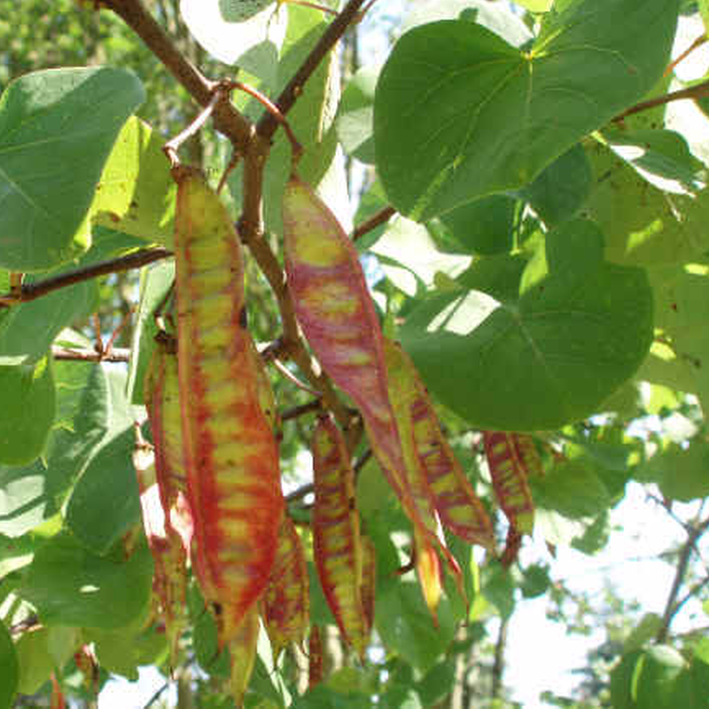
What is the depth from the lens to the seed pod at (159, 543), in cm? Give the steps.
Edges: (145, 444), (174, 668)
Physical span across the view ≈ 5.2 cm
Span in the image = √((174 − 145)² + (668 − 444)²) = 226 px
Focal length ≈ 910 px
Distance = focal length × physical span ÷ span in the image = 910 × 5.2 ÷ 226 = 20.9 cm
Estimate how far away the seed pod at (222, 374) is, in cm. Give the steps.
Edges: (189, 166), (234, 638)
Physical span across the view ≈ 8.0 cm
Span in the image = √((234 − 189)² + (638 − 166)²) = 474 px
Distance = focal length × physical span ÷ span in the image = 910 × 8.0 ÷ 474 = 15.4 cm
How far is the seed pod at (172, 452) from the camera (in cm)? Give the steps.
Edges: (163, 333), (182, 542)
Physical span across the view ≈ 4.3 cm
Span in the image = √((182 − 163)² + (542 − 333)²) = 210 px
Distance = focal length × physical span ÷ span in the image = 910 × 4.3 ÷ 210 = 18.6 cm
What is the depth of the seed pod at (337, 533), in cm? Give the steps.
Edges: (323, 413), (349, 648)
Physical span across the view ≈ 6.1 cm
Span in the image = √((349 − 323)² + (648 − 413)²) = 236 px
Distance = focal length × physical span ÷ span in the image = 910 × 6.1 ÷ 236 = 23.5 cm
